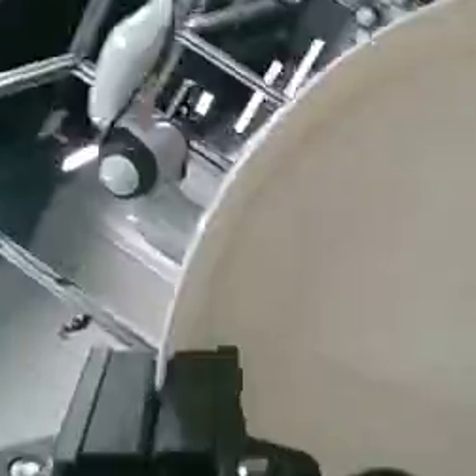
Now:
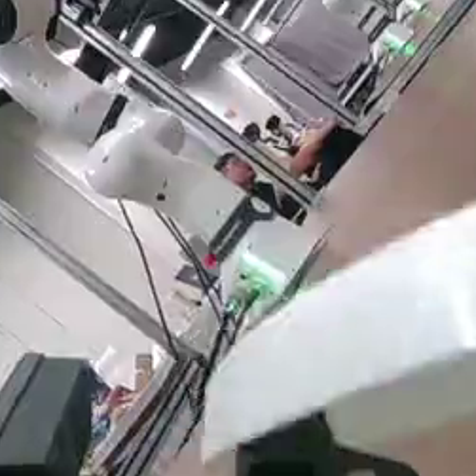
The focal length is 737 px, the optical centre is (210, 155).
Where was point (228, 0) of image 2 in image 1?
[278, 61]
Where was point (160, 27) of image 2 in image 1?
[212, 95]
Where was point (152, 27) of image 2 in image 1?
[207, 98]
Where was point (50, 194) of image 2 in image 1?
[117, 268]
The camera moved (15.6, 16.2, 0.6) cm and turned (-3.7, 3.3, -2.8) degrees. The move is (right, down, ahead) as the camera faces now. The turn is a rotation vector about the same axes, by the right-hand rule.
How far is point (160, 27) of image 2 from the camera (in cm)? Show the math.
Same point in image 1: (212, 95)
Lens distortion: small
Without the rotation = (212, 95) rotated by (3.7, -3.3, 2.8) degrees = (173, 46)
Disparity in y = 46 - 27 = 19 px
Pixels from centre = 46 - 155 = -109 px
Depth = (focal length * move down - pixels from centre * move ahead) / disparity = (737 * 16.2 - (-109) * 0.6) / 19 = (11939.4 - (-65.4)) / 19 = 12004.8 / 19 = 631.8 cm
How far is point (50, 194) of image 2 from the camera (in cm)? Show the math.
Same point in image 1: (117, 268)
Lens distortion: small
Without the rotation = (117, 268) rotated by (3.7, -3.3, 2.8) degrees = (70, 215)
Disparity in y = 215 - 194 = 21 px
Pixels from centre = 215 - 155 = 60 px
Depth = (focal length * move down - pixels from centre * move ahead) / disparity = (737 * 16.2 - 60 * 0.6) / 21 = (11939.4 - 36) / 21 = 11903.4 / 21 = 566.8 cm
